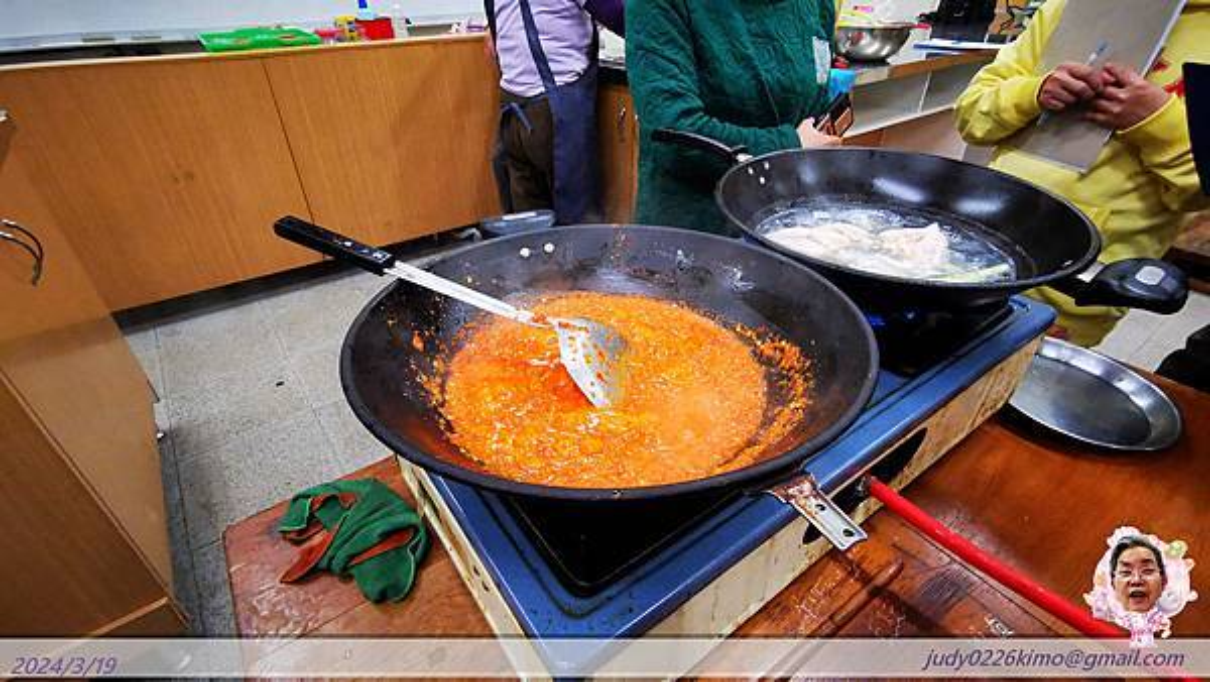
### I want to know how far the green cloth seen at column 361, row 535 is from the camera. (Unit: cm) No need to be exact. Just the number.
54

